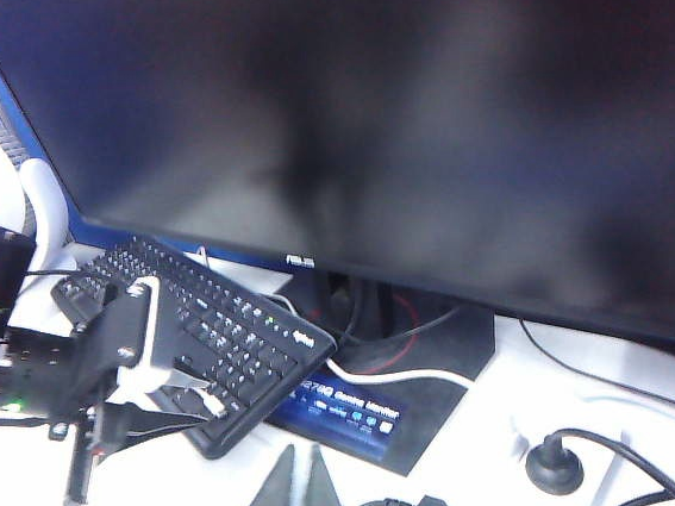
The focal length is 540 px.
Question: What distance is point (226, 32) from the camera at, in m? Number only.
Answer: 0.344

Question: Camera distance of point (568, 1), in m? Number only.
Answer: 0.239

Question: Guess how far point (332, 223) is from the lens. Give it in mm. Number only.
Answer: 409

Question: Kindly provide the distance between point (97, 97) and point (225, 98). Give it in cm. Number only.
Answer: 14.6

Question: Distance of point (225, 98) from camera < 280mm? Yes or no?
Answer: no

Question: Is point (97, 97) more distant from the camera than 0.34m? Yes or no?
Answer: yes

